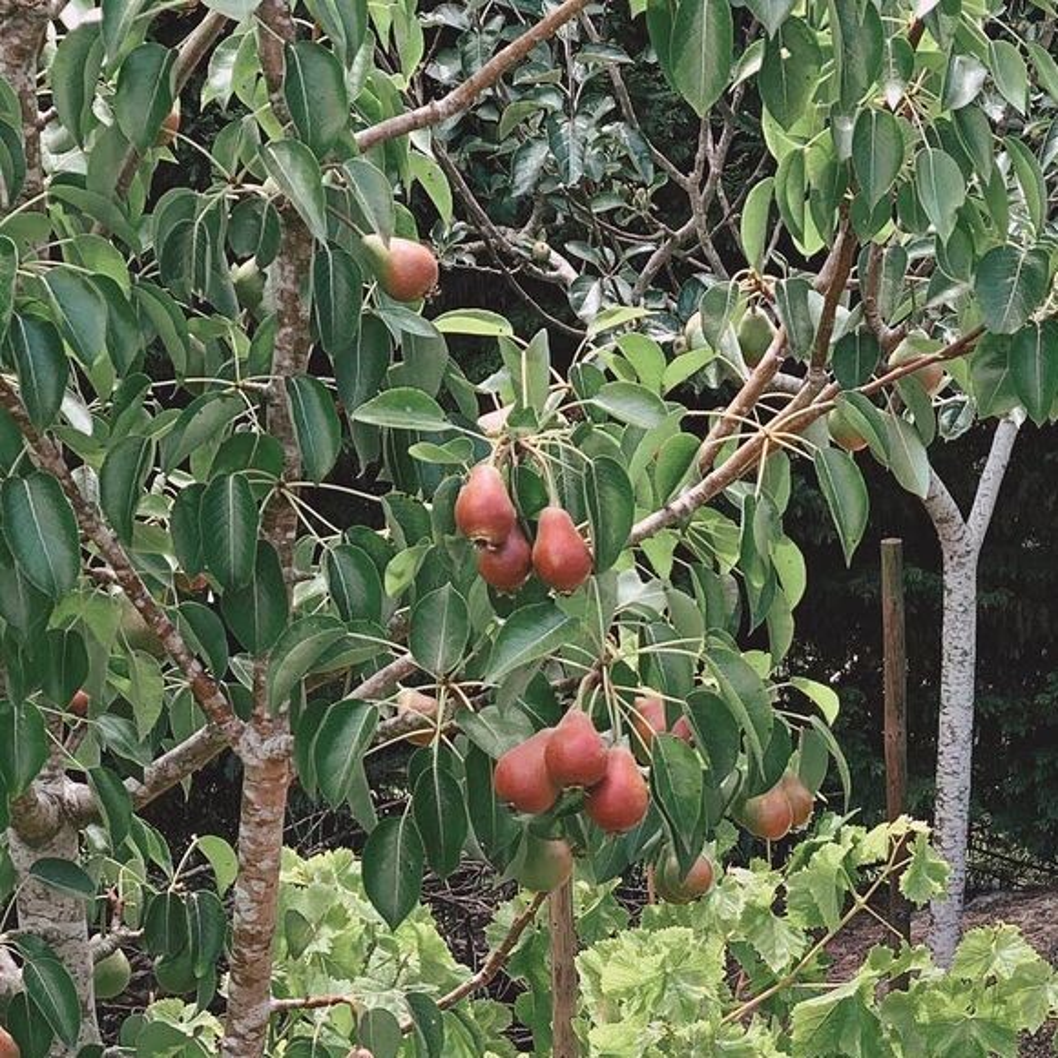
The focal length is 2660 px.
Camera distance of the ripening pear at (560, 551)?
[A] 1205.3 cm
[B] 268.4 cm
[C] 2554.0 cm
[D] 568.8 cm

B

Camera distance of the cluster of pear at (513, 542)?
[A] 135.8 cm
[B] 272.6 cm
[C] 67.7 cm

B

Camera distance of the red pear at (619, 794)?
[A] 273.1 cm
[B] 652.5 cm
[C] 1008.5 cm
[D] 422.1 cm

A

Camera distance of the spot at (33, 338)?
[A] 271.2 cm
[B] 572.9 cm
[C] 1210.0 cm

A

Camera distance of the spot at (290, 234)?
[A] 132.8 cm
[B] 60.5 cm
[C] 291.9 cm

C

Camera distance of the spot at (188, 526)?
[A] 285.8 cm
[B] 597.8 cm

A

